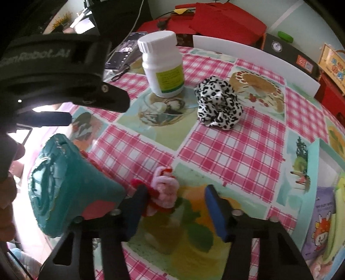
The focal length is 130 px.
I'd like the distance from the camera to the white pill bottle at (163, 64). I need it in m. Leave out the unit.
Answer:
0.142
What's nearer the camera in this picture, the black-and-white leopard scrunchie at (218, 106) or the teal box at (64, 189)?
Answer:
teal box
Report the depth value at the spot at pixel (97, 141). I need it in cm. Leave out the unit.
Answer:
18.0
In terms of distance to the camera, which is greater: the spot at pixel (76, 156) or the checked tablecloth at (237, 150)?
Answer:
checked tablecloth at (237, 150)
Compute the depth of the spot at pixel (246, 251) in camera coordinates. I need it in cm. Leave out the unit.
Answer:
4.2
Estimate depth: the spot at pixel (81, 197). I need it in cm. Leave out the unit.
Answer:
7.3
